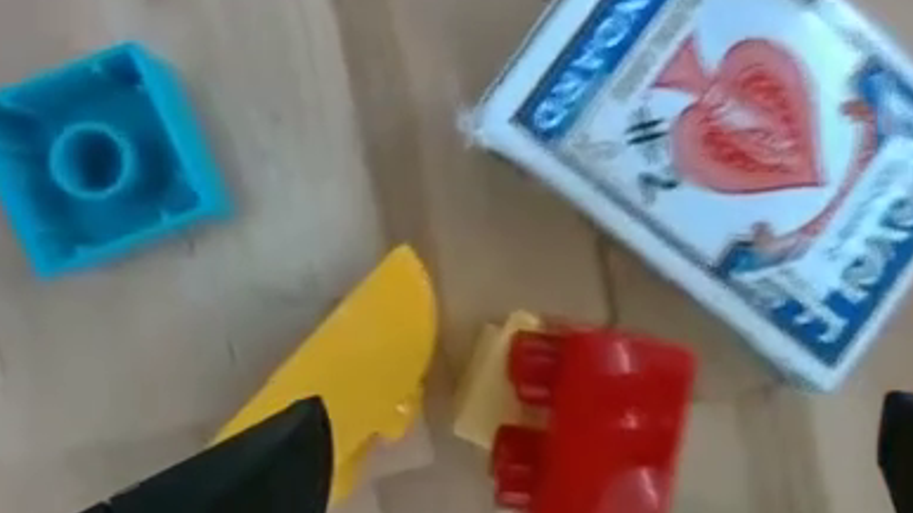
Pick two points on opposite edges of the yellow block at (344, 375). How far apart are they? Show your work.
Physical span ≈ 2.6 cm
Opposite edges: (308, 341), (404, 432)
Apparent span = sqrt((404 - 308)^2 + (432 - 341)^2) = 132 px
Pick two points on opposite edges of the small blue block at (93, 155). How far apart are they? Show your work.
Physical span ≈ 3.5 cm
Opposite edges: (59, 68), (131, 251)
Apparent span = sqrt((131 - 59)^2 + (251 - 68)^2) = 197 px
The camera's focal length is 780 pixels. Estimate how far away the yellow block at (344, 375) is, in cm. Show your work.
Depth = focal length * physical span / apparent span = 780 * 2.6 / 132 = 15.4 cm
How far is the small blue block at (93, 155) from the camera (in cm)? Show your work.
Depth = focal length * physical span / apparent span = 780 * 3.5 / 197 = 13.9 cm
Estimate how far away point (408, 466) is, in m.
0.186
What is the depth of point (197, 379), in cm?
17.6
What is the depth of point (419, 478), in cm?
18.7
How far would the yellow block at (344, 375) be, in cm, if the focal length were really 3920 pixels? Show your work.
Depth = focal length * physical span / apparent span = 3920 * 2.6 / 132 = 77.2 cm
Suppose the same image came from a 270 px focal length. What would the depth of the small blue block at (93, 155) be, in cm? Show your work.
Depth = focal length * physical span / apparent span = 270 * 3.5 / 197 = 4.8 cm
